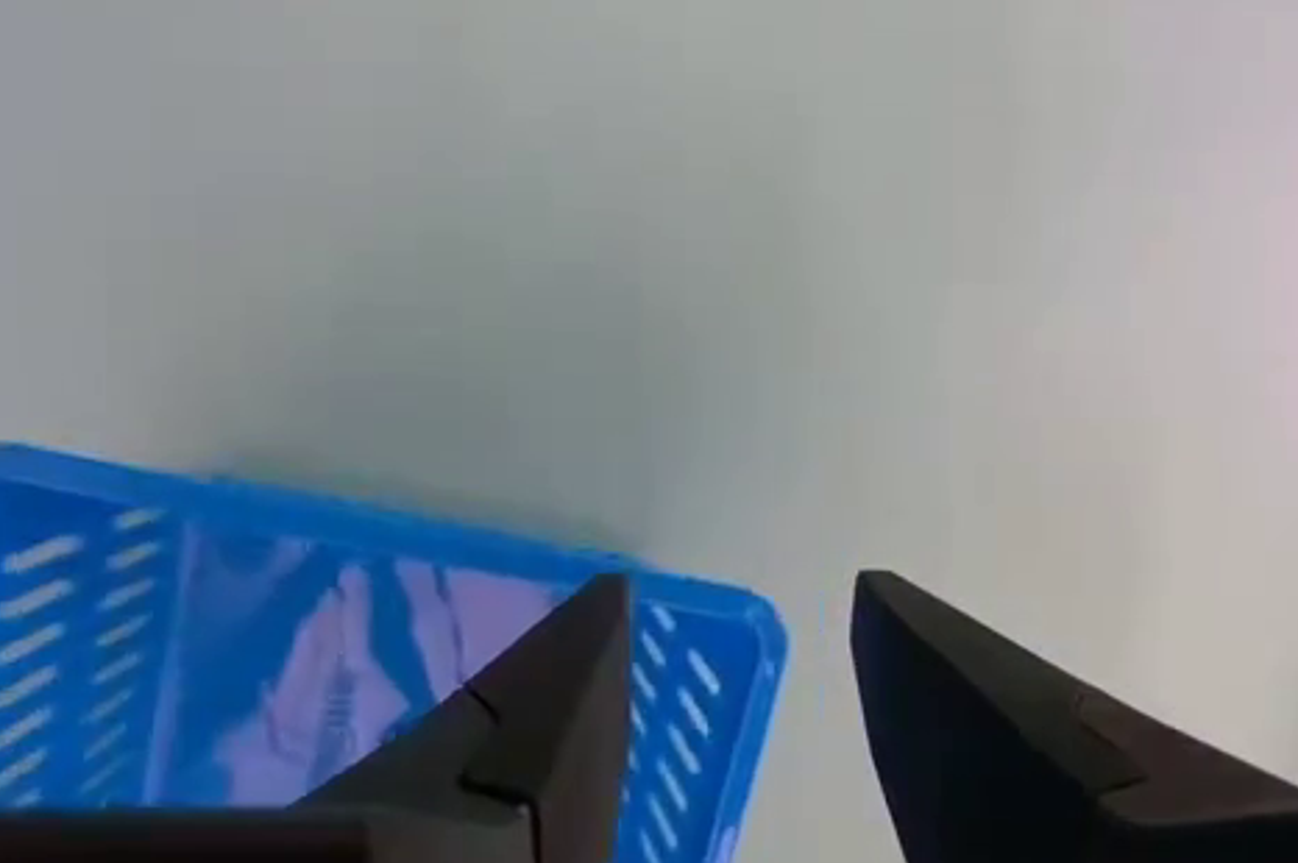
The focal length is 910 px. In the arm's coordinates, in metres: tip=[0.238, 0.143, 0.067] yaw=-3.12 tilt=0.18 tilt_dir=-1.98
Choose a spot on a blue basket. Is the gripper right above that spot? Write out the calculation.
Blue basket: pixel (188, 636)
Going straight down, the gripper lands at: (711, 491)
Gap right in the picture: about -0.101 m
Gap up in the picture: about -0.025 m
Picture right, in the arm's axes = (cos(yaw), sin(yaw)) = (cos(-3.12), sin(-3.12)) = (-1.000, -0.022)
Picture up, in the arm's axes = (-sin(yaw), cos(yaw)) = (0.022, -1.000)
Move = gap right * picture right + gap up * picture up = -0.101 * (-1.000, -0.022) + (-0.025) * (0.022, -1.000) = (0.100, 0.027) m
Target = tip + move = (0.238, 0.143) + (0.100, 0.027) = (0.338, 0.170) m
Length of the move = sqrt(0.100^2 + 0.027^2) = 0.104 m
Lined up (within 0.02 m)? 0.104 >= 0.02, so no
